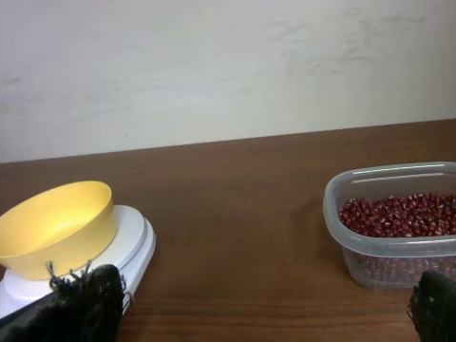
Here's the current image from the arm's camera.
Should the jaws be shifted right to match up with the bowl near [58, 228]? No
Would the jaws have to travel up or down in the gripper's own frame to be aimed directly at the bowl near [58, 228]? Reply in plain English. The gripper should go down.
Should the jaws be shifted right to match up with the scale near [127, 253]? No
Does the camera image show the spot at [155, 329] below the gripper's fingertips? Yes.
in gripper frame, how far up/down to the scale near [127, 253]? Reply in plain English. Move the gripper 139 millimetres down.
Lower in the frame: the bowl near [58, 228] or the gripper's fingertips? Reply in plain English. The gripper's fingertips are lower in the frame.
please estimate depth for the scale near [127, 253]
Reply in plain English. The depth is 318 millimetres.
